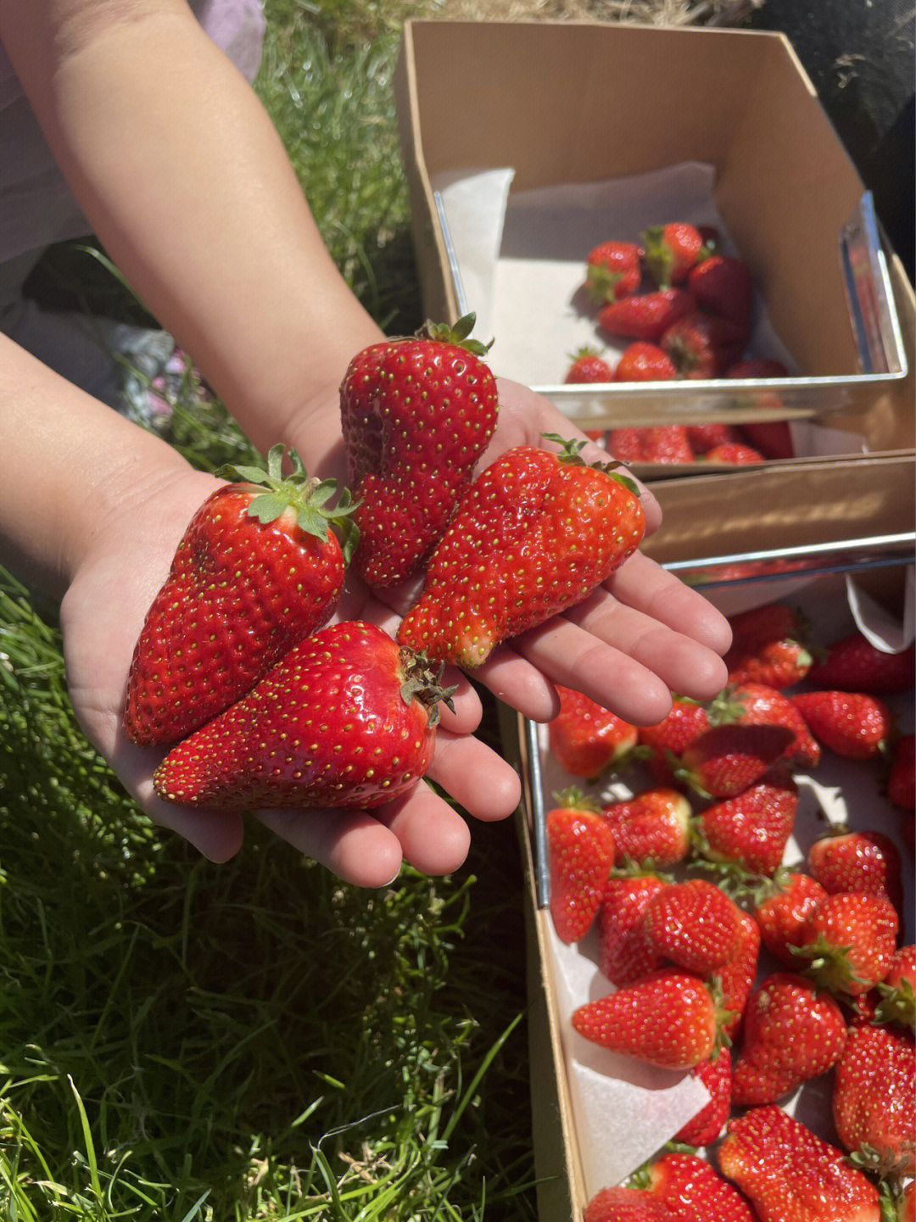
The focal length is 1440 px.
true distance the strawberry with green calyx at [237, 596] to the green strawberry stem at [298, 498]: 2.5 centimetres
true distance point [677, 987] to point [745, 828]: 5.9 centimetres
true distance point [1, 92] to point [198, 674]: 22.8 centimetres
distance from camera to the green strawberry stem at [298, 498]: 30.9 centimetres
